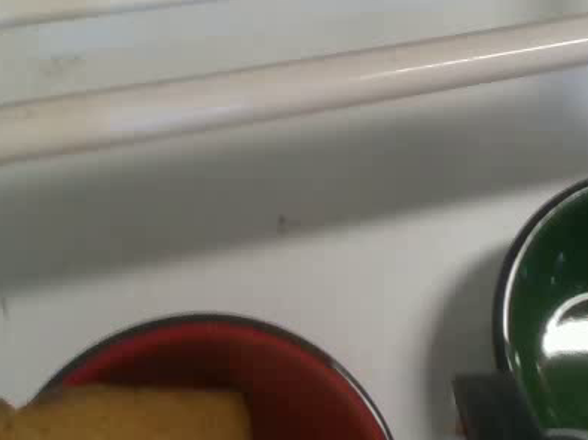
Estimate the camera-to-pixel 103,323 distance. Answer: 0.41 m
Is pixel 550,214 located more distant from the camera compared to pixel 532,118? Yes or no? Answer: no
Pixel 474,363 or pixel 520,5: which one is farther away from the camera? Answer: pixel 520,5
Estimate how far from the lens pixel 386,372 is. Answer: 0.42 m
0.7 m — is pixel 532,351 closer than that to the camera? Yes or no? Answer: yes
